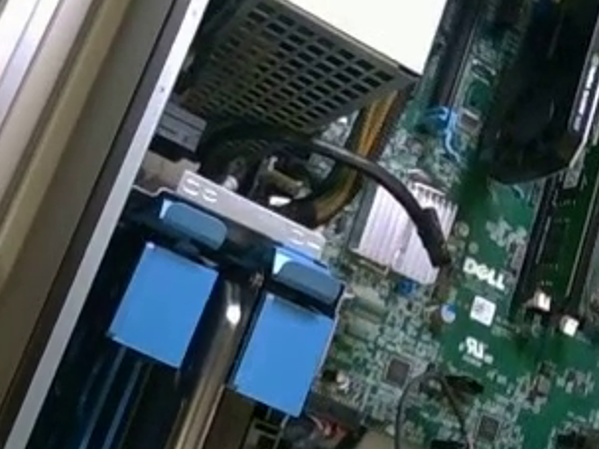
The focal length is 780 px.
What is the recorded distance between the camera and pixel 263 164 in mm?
356

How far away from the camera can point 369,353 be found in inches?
14.52

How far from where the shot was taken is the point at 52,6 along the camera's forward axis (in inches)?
13.65

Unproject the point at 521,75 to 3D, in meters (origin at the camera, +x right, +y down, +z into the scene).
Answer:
(0.108, -0.073, 0.399)

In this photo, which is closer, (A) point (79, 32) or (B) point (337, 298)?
(B) point (337, 298)

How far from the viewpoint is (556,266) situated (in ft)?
1.290

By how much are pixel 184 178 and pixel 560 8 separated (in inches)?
10.36

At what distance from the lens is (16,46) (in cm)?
33.7

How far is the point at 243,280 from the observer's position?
20.4cm

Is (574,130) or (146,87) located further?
(574,130)

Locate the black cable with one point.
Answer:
(410, 203)

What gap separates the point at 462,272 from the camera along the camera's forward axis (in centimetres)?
39.7

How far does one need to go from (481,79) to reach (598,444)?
7.56 inches

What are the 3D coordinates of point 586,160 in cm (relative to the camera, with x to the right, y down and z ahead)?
(14.2, -3.2, 41.0)

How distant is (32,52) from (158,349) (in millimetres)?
206

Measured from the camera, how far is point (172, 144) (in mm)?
214

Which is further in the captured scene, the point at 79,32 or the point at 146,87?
the point at 79,32

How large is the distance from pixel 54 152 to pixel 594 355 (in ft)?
0.971
